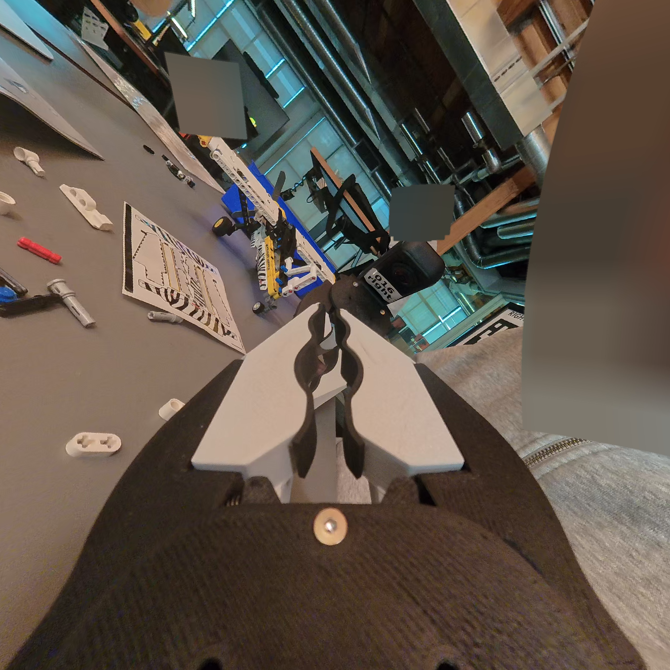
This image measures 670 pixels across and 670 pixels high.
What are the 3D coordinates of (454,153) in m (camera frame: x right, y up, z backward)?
(1.639, 2.498, -3.866)

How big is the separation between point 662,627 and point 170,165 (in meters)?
0.657

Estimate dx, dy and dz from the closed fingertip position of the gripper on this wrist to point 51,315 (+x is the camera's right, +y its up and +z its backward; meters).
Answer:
(-0.125, -0.006, 0.028)

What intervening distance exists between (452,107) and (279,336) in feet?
14.800

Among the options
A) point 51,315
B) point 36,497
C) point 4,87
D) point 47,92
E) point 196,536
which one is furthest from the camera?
point 47,92

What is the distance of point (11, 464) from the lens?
83 mm

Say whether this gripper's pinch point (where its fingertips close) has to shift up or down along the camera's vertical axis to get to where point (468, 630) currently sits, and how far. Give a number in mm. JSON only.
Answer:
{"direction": "down", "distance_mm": 56}

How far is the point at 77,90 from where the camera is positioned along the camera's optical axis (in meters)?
0.341

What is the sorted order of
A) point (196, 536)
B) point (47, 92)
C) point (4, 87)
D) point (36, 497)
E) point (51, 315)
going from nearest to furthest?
point (196, 536) → point (36, 497) → point (51, 315) → point (4, 87) → point (47, 92)

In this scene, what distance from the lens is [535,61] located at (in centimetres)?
252.4

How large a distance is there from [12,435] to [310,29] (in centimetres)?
637.3

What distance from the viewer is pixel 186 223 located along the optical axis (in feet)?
1.147

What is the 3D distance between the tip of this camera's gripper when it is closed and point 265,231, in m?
0.307

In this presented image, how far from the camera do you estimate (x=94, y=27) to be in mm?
1809

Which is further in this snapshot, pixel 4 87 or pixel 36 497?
pixel 4 87

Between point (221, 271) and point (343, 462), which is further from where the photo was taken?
point (221, 271)

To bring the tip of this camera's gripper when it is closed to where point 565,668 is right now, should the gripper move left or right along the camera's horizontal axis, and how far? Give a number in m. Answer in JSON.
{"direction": "right", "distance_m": 0.030}

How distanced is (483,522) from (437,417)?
2.5 cm

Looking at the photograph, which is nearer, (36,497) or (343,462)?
(36,497)

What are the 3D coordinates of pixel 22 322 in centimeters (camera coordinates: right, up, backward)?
(-12.5, 0.5, -11.2)

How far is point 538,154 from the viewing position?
2.328m

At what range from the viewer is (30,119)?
0.696ft

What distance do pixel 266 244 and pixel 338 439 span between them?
0.263 m

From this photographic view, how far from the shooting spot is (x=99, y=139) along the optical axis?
0.298 m

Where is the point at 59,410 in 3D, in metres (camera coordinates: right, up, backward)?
(-0.101, -0.028, -0.103)

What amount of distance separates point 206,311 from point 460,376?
0.908 feet

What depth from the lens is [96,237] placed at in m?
0.185
